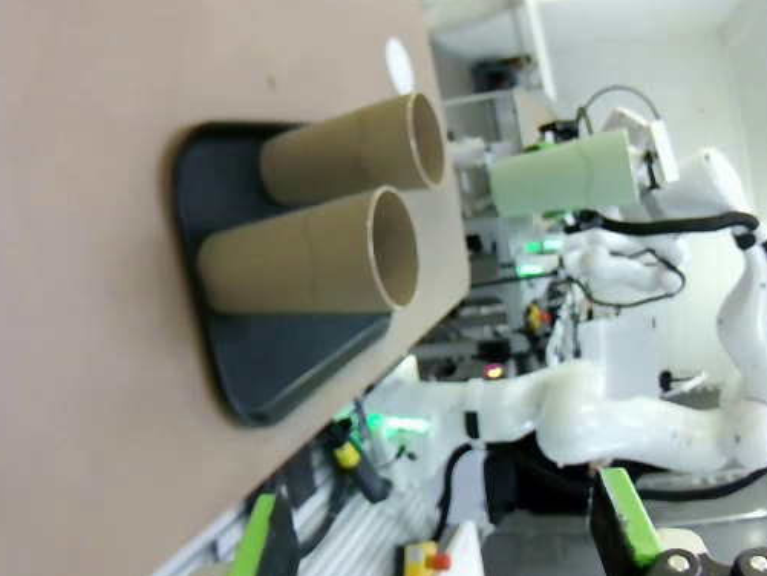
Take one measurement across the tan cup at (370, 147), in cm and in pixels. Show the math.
Real span: about 17.0 cm
Edges: (261, 162), (443, 138)
Apparent span = sqrt((443 - 261)^2 + (162 - 138)^2) = 184 px
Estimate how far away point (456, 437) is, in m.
0.96
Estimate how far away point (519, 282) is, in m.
2.17
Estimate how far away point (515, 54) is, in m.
4.03
